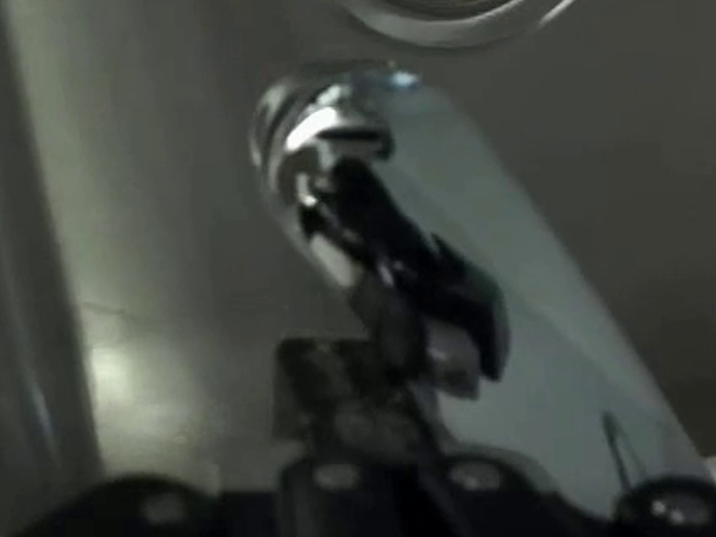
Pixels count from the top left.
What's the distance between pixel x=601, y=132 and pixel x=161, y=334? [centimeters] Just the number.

17.4

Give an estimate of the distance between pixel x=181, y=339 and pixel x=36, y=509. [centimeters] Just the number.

10.2

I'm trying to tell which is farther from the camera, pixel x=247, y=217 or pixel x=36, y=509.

pixel x=247, y=217

